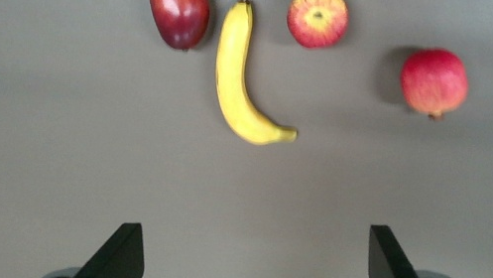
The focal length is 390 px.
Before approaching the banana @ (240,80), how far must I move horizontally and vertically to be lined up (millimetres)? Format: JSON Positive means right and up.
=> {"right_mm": -39, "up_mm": 57}
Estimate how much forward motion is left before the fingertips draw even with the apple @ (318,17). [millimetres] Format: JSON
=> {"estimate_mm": 272}
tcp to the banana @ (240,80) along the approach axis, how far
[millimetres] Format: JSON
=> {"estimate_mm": 321}
